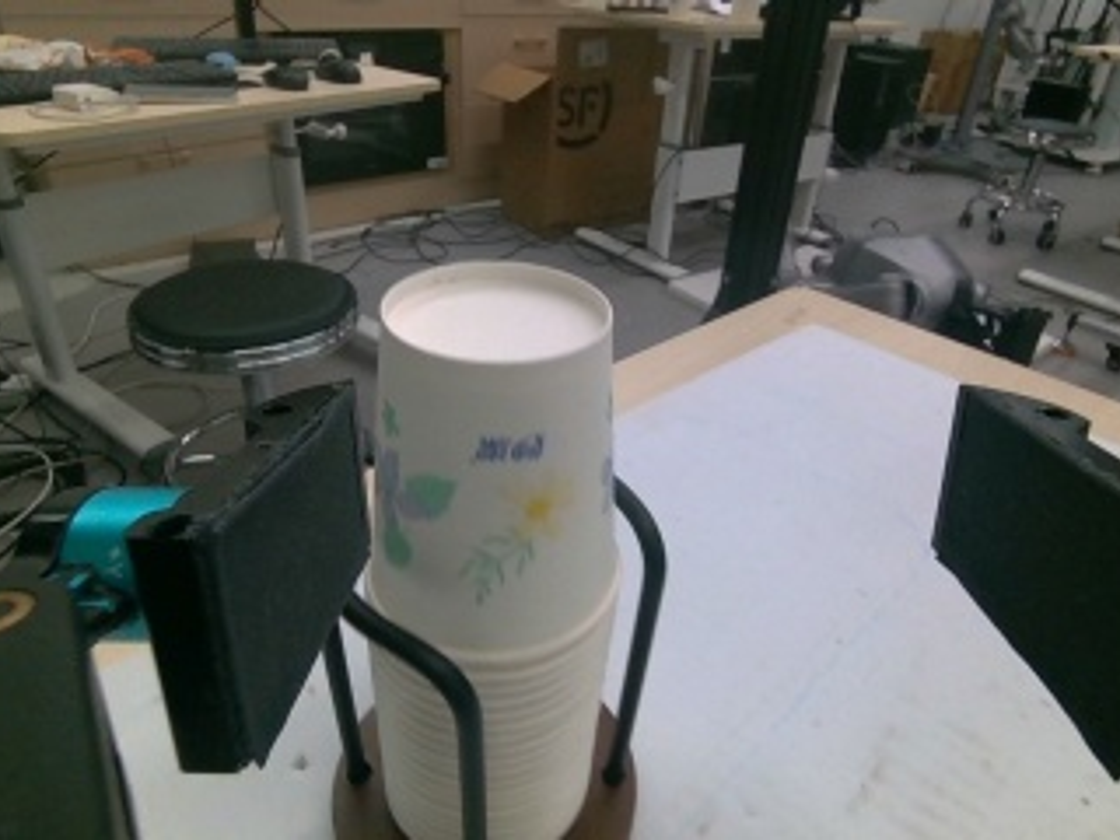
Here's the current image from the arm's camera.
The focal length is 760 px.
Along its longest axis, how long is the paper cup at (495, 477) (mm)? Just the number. 96
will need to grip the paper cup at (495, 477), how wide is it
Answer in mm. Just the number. 54
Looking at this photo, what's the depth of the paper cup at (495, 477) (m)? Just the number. 0.164
